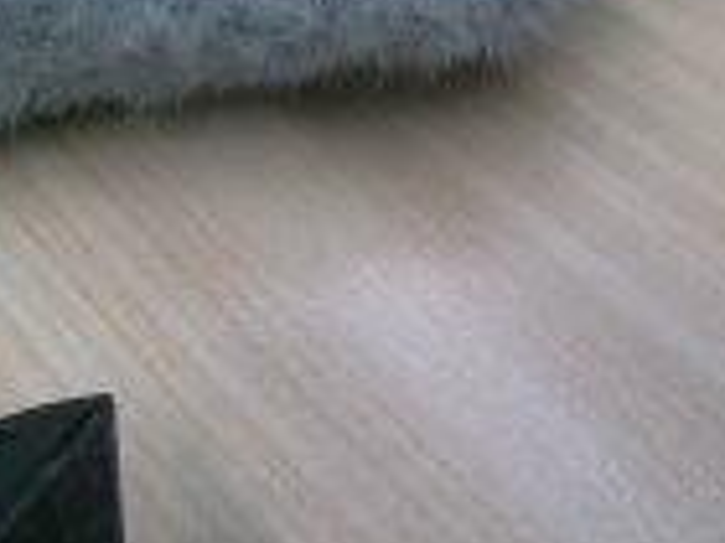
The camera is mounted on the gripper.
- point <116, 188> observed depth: 5in.
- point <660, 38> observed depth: 6in.
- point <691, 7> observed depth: 6in.
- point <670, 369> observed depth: 4in.
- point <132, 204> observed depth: 5in.
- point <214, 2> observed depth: 5in.
